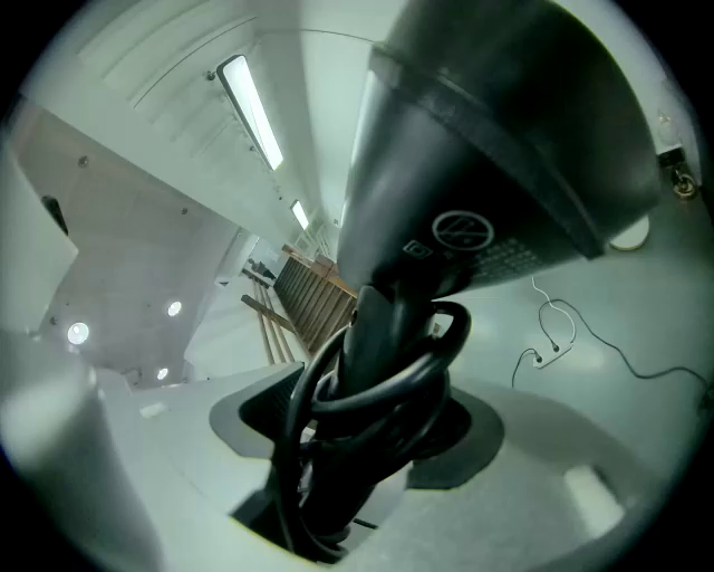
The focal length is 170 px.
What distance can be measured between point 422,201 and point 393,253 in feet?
0.085

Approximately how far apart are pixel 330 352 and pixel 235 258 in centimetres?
647.0

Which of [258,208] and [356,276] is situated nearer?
[356,276]

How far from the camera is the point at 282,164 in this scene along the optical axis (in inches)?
84.39

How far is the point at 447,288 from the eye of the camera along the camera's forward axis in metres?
0.085

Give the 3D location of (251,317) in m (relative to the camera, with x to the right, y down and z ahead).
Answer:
(-2.014, 0.725, 3.010)

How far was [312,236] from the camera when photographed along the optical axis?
194.70 inches

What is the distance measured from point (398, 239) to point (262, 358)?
263.7 cm

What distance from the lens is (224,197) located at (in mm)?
1448

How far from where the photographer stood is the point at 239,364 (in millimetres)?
1768

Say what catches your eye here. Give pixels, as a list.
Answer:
- barrel (491, 168)

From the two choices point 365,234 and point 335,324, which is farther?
point 335,324

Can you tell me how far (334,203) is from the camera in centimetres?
341.5

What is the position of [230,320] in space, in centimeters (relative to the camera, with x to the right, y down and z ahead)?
(-220.7, 69.8, 260.1)

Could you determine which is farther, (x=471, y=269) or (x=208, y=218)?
(x=208, y=218)

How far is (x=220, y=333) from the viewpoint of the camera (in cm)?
214.0

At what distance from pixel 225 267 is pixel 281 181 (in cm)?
434.9

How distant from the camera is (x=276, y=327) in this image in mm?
3142
